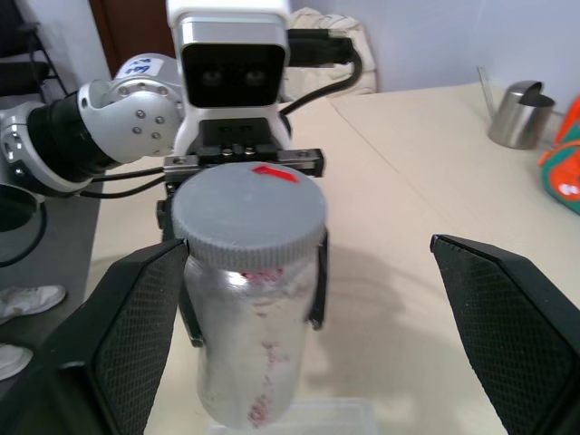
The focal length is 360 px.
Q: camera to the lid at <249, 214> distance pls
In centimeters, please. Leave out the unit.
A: 10.9
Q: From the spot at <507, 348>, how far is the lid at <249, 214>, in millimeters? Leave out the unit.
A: 73
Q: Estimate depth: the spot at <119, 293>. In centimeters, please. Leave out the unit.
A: 6.7
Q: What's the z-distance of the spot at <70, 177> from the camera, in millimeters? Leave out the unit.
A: 258
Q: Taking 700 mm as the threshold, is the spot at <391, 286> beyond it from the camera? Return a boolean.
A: False
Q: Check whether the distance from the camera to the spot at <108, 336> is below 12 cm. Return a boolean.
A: True
